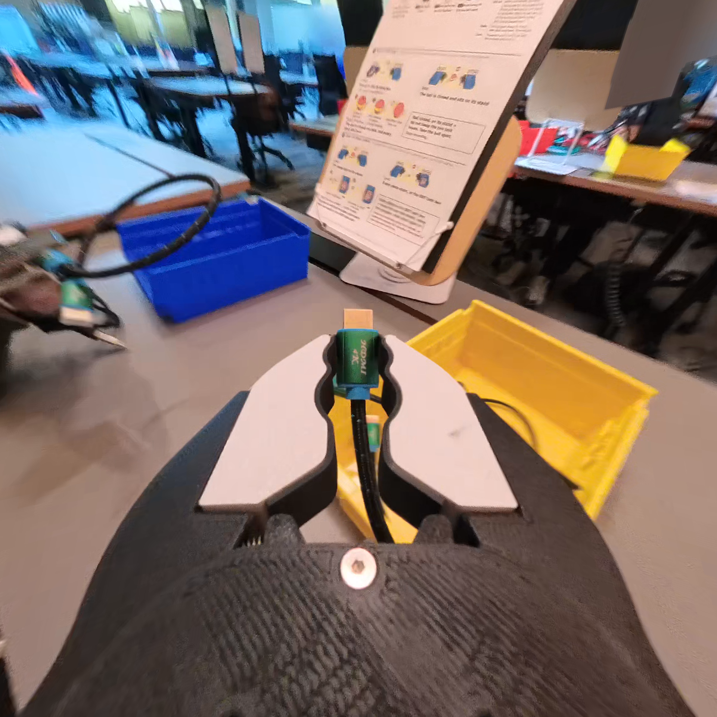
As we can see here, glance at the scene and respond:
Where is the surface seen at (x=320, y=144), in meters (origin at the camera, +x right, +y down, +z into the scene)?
(-0.263, -1.500, 2.111)

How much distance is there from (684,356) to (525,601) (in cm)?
221.1

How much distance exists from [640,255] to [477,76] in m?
2.71

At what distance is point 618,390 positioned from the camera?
32.5 cm

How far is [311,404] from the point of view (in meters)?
0.09

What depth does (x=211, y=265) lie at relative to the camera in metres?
0.48

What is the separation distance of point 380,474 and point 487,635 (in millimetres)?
39

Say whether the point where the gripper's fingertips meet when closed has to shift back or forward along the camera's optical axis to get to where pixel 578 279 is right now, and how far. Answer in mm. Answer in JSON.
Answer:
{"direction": "forward", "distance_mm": 1851}

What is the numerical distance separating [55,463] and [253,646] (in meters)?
0.44

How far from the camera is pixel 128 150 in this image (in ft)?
3.75

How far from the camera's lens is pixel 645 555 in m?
0.29

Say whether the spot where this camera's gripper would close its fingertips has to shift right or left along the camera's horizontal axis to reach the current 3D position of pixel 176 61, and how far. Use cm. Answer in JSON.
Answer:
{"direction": "left", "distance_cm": 231.5}

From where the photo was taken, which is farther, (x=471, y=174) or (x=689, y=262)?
(x=689, y=262)

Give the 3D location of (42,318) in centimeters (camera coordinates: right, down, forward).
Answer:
(-39.1, -4.9, 37.2)

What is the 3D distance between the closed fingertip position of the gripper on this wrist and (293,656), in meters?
0.12

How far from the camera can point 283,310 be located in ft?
1.81

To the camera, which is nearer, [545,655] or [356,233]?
[545,655]

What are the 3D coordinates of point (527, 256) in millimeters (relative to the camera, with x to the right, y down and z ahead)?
(1110, -667, 1971)

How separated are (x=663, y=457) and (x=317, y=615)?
50.1 cm

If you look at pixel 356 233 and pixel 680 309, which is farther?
pixel 680 309

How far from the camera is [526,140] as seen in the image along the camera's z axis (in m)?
1.46

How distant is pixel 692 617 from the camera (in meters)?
0.26

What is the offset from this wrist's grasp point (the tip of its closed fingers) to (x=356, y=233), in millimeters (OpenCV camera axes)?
(-3, -210, 381)

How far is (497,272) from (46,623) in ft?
7.61

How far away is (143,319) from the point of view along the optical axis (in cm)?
51.8

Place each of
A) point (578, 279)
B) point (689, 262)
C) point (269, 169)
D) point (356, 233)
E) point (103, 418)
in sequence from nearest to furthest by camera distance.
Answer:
point (103, 418) < point (356, 233) < point (578, 279) < point (689, 262) < point (269, 169)

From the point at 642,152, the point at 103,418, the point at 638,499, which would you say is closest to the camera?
the point at 638,499
